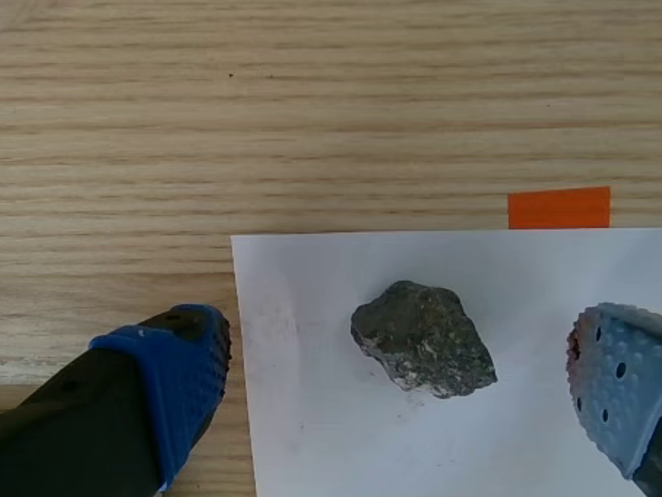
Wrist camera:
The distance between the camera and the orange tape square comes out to 5 inches.
